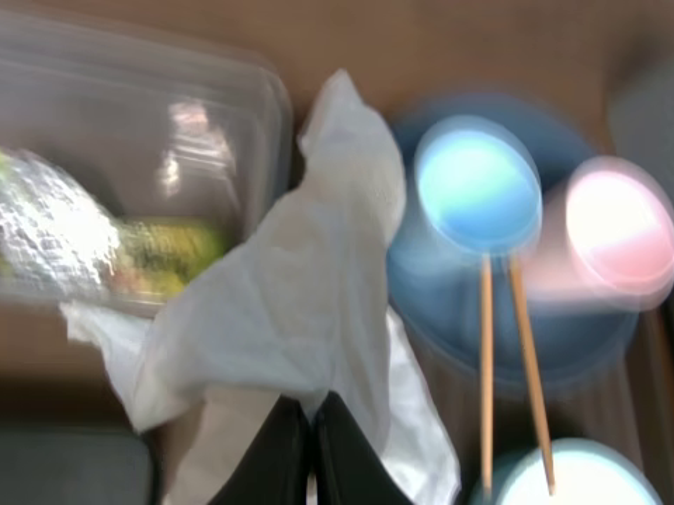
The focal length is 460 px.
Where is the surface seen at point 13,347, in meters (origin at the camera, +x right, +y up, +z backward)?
(-0.190, -0.056, -0.253)

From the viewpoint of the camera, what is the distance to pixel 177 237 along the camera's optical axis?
0.924 feet

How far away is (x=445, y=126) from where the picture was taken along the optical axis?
0.34 metres

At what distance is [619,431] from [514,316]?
0.434 ft

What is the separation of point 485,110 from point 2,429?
0.40 metres

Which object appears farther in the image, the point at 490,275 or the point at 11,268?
the point at 490,275

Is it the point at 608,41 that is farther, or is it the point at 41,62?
the point at 608,41

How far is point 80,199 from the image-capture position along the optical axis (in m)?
0.27

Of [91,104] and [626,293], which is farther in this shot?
[91,104]

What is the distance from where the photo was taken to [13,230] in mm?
262

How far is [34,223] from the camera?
0.26m

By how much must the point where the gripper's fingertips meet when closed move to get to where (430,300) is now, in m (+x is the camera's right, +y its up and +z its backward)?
(0.074, -0.001, -0.237)

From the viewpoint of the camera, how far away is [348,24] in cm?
39.3

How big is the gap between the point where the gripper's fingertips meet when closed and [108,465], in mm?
213

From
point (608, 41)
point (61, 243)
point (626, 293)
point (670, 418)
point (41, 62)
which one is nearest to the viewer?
point (61, 243)

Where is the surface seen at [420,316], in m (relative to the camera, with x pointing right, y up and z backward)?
(0.058, -0.045, -0.325)

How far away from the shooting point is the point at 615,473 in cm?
29.1

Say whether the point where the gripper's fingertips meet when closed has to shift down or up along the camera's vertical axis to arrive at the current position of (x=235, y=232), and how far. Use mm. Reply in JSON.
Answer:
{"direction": "up", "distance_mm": 48}

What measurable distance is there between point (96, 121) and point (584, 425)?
0.41 metres

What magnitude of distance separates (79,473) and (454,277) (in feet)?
0.89

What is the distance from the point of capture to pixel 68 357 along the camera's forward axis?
259 millimetres

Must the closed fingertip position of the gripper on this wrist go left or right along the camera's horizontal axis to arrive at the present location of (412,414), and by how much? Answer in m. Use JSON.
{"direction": "right", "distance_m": 0.055}

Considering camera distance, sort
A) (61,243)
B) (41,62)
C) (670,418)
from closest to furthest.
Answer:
(61,243)
(41,62)
(670,418)

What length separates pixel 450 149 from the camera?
0.27 meters

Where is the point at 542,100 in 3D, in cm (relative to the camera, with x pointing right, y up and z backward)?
(18.6, 13.8, -42.5)

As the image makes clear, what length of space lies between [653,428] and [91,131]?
0.46 m

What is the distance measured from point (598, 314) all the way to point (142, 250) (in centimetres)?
31.1
